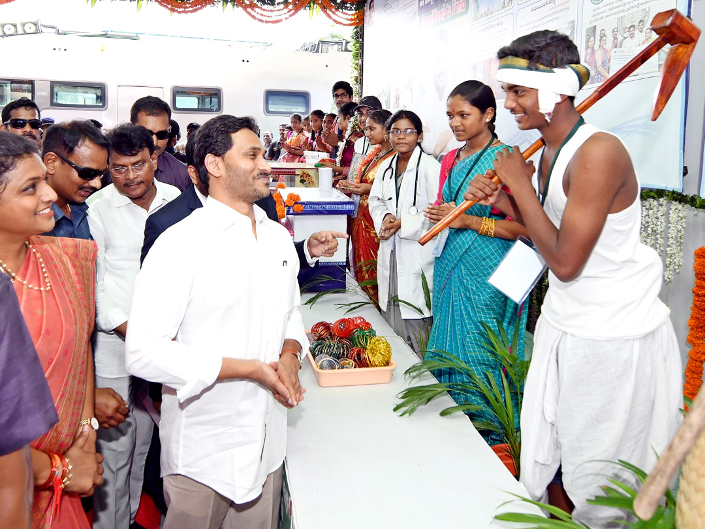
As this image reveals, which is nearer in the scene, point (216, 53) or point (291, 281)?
point (291, 281)

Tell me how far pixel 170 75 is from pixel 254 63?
1492 millimetres

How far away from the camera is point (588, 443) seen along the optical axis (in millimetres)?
1728

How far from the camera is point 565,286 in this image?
1765 millimetres

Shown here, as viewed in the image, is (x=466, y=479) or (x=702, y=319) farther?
(x=702, y=319)

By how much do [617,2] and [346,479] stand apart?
10.00 ft

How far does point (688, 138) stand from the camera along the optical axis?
114 inches

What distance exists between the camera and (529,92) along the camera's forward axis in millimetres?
1786

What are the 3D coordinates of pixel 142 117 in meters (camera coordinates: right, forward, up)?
(-1.19, 3.37, 0.83)

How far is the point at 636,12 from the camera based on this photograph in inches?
125

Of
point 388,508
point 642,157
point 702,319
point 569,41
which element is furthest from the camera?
point 642,157

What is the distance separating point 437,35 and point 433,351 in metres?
4.56

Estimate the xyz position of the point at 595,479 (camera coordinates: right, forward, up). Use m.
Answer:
(0.69, 1.71, -0.61)

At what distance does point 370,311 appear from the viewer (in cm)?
318

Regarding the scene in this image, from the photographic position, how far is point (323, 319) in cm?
309

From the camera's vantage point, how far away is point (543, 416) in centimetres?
182

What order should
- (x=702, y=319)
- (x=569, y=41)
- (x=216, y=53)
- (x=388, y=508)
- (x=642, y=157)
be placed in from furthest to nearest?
(x=216, y=53)
(x=642, y=157)
(x=702, y=319)
(x=569, y=41)
(x=388, y=508)

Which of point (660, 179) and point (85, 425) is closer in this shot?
point (85, 425)

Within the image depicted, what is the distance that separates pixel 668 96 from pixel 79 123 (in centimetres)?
211

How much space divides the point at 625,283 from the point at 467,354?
116 centimetres

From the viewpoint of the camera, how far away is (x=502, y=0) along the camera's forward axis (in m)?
4.77

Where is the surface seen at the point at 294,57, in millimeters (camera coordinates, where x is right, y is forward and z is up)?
(-1068, 10932, 3786)

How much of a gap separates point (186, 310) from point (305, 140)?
24.7ft
